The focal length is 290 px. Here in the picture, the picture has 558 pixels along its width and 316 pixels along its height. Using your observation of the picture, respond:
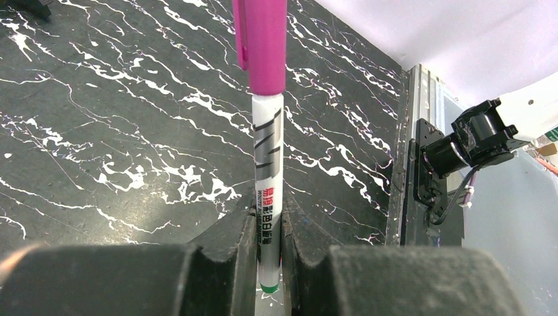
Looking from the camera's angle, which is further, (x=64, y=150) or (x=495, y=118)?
(x=495, y=118)

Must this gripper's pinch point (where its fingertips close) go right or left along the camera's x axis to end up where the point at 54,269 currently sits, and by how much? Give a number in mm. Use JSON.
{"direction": "left", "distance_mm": 23}

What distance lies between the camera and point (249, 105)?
0.389 m

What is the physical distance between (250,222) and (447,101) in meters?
0.732

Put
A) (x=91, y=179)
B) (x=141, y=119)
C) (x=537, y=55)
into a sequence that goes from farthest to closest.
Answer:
(x=537, y=55) > (x=141, y=119) > (x=91, y=179)

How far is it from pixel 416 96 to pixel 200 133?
1.634 ft

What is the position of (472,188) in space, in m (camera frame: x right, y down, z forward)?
(0.384, 0.054, 0.546)

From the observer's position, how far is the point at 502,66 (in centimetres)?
62.4

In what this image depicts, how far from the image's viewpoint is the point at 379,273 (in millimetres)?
32

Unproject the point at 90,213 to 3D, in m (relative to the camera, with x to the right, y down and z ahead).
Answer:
(-0.163, 0.047, 0.250)

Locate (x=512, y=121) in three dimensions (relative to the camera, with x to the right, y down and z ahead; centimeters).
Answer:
(33.0, -5.4, 38.9)

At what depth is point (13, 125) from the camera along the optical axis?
25.2 cm

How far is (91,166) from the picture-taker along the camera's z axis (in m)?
0.266

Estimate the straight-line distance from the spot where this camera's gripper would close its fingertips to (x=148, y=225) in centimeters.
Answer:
17.1

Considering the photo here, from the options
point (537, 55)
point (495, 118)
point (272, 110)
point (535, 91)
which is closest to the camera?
point (272, 110)

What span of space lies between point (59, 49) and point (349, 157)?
389 mm

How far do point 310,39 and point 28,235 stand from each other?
49.5 centimetres

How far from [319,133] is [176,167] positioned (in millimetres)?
219

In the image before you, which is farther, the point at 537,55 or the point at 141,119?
the point at 537,55

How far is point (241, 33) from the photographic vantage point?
7.8 centimetres

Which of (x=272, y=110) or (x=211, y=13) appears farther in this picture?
(x=211, y=13)

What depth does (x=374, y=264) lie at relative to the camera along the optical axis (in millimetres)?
32

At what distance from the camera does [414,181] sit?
47.7 cm

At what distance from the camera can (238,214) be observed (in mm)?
105

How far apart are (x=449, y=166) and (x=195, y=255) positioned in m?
0.544

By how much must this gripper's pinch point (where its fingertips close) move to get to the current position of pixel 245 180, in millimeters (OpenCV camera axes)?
(-31, 5, 187)

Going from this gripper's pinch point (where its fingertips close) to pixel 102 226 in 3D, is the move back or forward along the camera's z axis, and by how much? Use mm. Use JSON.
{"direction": "forward", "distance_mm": 100}
